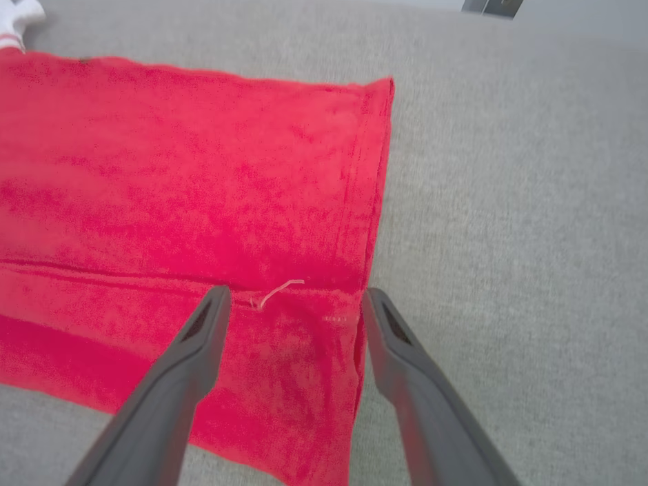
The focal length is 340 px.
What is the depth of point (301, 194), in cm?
20.9
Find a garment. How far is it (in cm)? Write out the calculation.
Pixel: (127, 163)
Edges: (72, 401), (149, 65)
Apparent size = sqrt((149 - 72)**2 + (401 - 65)**2) = 345 px
Physical size ~ 22.6 cm
Depth = focal length * physical size / apparent size = 340 * 22.6 / 345 = 22.3 cm
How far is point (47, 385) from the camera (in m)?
0.181
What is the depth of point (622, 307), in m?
0.188
